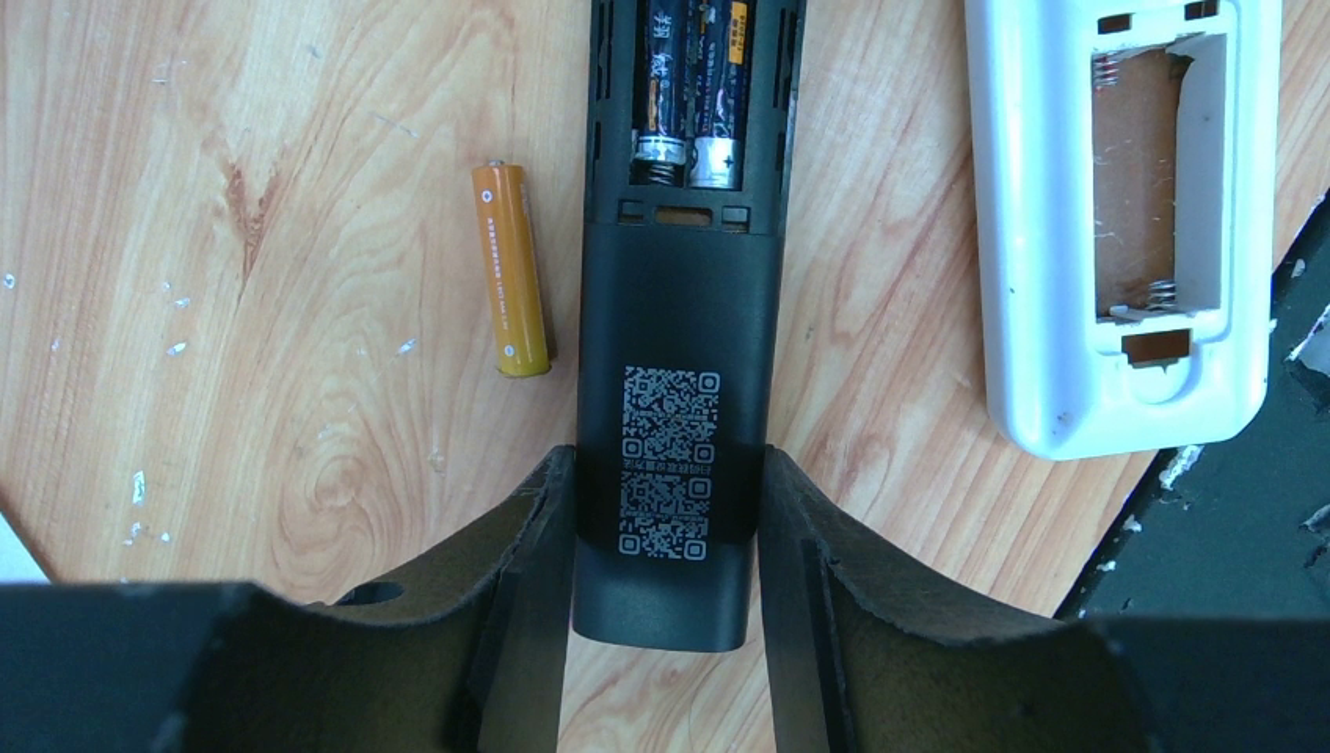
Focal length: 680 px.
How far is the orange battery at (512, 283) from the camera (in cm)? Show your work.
True span ≈ 4.3 cm
Opposite edges: (496, 161), (525, 376)
Span in pixels = √((525 - 496)² + (376 - 161)²) = 217 px
Depth = focal length × true span / span in pixels = 680 × 4.3 / 217 = 13.5 cm
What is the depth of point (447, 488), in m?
0.157
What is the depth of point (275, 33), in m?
0.137
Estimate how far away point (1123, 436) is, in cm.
12.6
